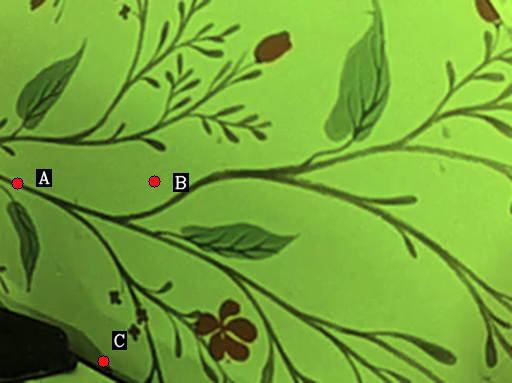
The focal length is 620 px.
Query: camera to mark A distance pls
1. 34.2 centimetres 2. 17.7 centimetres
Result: 2
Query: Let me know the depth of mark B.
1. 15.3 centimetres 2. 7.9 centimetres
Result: 1
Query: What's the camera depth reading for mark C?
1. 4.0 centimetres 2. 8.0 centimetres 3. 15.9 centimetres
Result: 3
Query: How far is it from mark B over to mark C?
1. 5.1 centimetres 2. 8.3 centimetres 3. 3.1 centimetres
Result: 1
